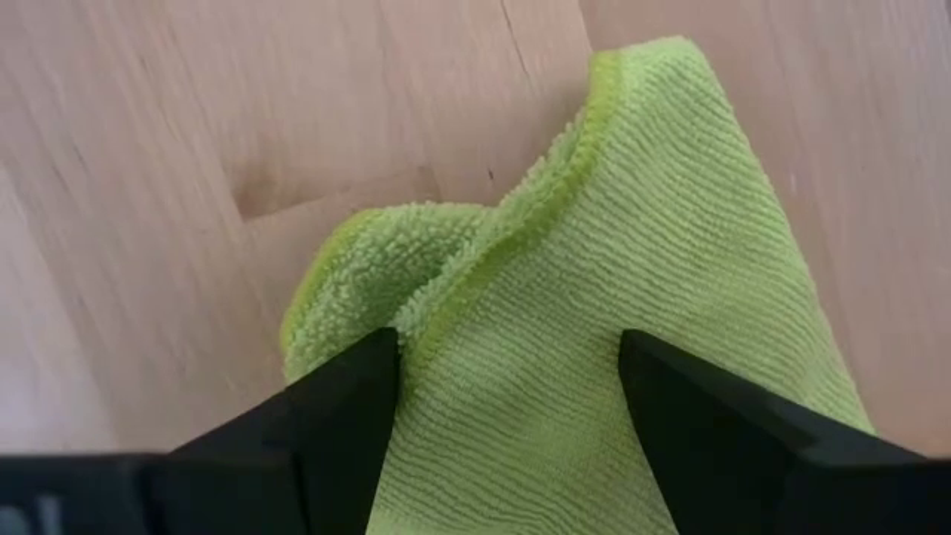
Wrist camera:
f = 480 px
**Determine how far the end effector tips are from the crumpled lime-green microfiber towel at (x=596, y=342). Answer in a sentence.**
The crumpled lime-green microfiber towel at (x=596, y=342) sits 1.7 centimeters from the gripper's fingertips.

